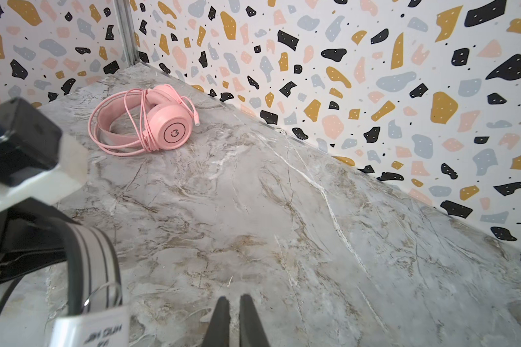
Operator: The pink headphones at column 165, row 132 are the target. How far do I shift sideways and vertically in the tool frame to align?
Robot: Move 5.6 inches to the left and 1.7 inches down.
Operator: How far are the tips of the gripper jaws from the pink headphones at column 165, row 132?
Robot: About 17.0 inches from the pink headphones at column 165, row 132.
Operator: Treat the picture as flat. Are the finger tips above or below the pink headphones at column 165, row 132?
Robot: In the picture, the finger tips are below the pink headphones at column 165, row 132.
